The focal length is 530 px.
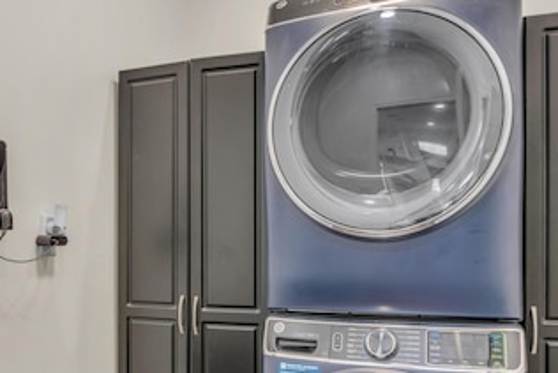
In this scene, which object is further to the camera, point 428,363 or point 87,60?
point 87,60

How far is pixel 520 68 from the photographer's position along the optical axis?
161cm

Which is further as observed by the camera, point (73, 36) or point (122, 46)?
point (122, 46)

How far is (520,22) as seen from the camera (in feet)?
5.37

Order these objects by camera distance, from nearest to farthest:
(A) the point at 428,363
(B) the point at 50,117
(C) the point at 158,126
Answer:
(A) the point at 428,363 → (B) the point at 50,117 → (C) the point at 158,126

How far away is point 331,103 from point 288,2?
364 mm

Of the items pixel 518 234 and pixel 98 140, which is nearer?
pixel 518 234

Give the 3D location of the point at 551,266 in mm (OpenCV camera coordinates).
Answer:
(864, 270, 1826)

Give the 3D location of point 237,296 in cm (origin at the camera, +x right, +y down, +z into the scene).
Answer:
(-17, 43, 200)

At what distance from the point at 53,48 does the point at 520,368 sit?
182 cm

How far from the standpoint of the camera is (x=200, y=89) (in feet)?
7.01

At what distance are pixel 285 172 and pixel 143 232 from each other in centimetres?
75

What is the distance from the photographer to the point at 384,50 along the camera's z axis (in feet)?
5.68

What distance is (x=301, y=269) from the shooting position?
5.56 feet

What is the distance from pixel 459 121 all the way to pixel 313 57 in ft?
1.57

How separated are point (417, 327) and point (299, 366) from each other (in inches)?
14.4

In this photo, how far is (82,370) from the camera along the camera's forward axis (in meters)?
1.89

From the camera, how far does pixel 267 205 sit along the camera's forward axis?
1.77 m

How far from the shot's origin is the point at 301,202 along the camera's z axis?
169 centimetres

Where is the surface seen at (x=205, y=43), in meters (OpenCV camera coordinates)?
(-0.44, -0.81, 3.16)

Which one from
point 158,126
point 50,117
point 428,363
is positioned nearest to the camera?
point 428,363

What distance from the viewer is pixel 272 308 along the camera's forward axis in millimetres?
1725

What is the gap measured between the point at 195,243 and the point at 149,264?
0.23 metres
